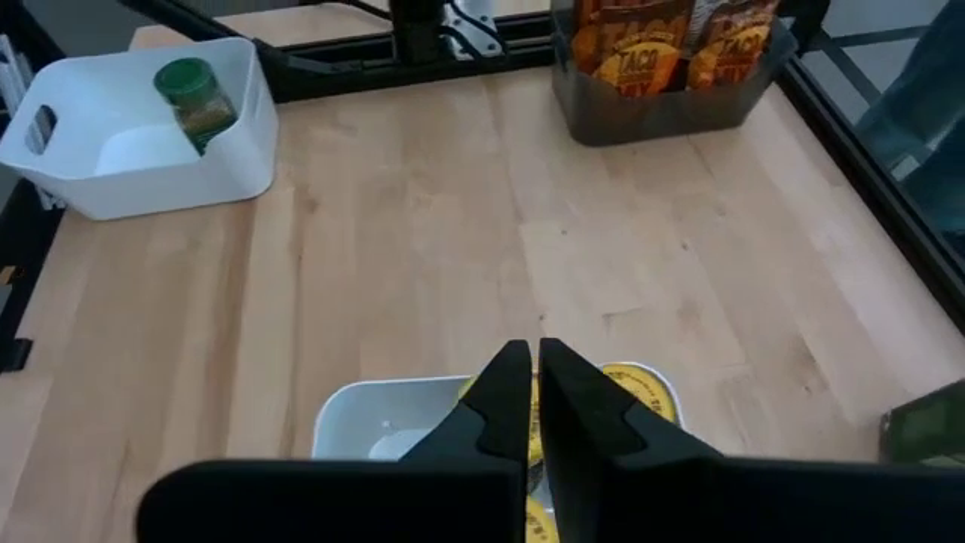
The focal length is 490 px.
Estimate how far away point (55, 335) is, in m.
0.391
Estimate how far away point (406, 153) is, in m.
0.481
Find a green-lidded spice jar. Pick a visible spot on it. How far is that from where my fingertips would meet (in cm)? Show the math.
Where the fingertips would meet: at (533, 359), depth ≈ 10.9 cm
Green-lidded spice jar: at (186, 82), depth ≈ 37.8 cm
Forward = object depth − fingertip depth = 37.8 − 10.9 = 26.9 cm
Right of the fingertips ≈ -24.4 cm
Down from the fingertips ≈ -16.9 cm
Straight-line distance = √(forward² + right² + down²) = √(26.9² + (-24.4)² + (-16.9)²) = 40.1 cm
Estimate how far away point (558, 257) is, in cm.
40.8
